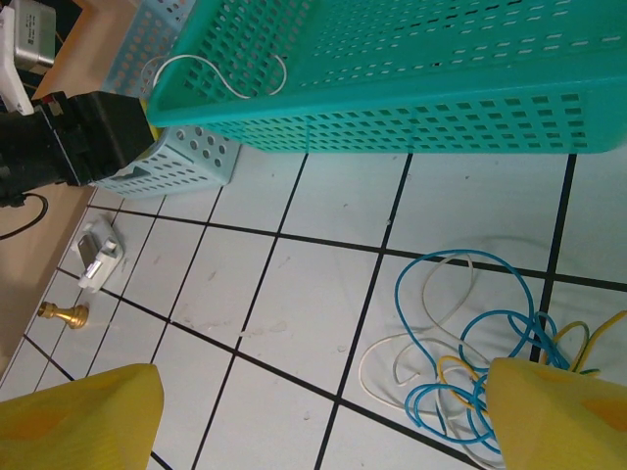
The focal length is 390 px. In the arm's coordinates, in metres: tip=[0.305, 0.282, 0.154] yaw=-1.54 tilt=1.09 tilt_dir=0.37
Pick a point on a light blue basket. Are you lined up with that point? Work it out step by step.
Light blue basket: at (192, 159)
Where the gripper would land if lowered vertically: (474, 420)
Error right in the picture: about -0.184 m
Error up in the picture: about 0.223 m
Picture right, in the arm's axes = (cos(yaw), sin(yaw)) = (cos(-1.54), sin(-1.54)) = (0.031, -1.000)
Picture up, in the arm's axes = (-sin(yaw), cos(yaw)) = (1.000, 0.031)
Move = error right * picture right + error up * picture up = -0.184 * (0.031, -1.000) + 0.223 * (1.000, 0.031) = (0.217, 0.191) m
Goal = tip + move = (0.305, 0.282) + (0.217, 0.191) = (0.522, 0.473) m
Length of the move = sqrt(0.217^2 + 0.191^2) = 0.289 m
Lined up (within 0.02 m)? 0.289 >= 0.02, so no
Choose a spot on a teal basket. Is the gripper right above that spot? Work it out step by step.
Teal basket: at (377, 54)
Where the gripper would land if lowered vertically: (474, 420)
Error right in the picture: about -0.014 m
Error up in the picture: about 0.289 m
Picture right, in the arm's axes = (cos(yaw), sin(yaw)) = (cos(-1.54), sin(-1.54)) = (0.031, -1.000)
Picture up, in the arm's axes = (-sin(yaw), cos(yaw)) = (1.000, 0.031)
Move = error right * picture right + error up * picture up = -0.014 * (0.031, -1.000) + 0.289 * (1.000, 0.031) = (0.289, 0.023) m
Goal = tip + move = (0.305, 0.282) + (0.289, 0.023) = (0.594, 0.305) m
Length of the move = sqrt(0.289^2 + 0.023^2) = 0.290 m
Lined up (within 0.02 m)? 0.290 >= 0.02, so no
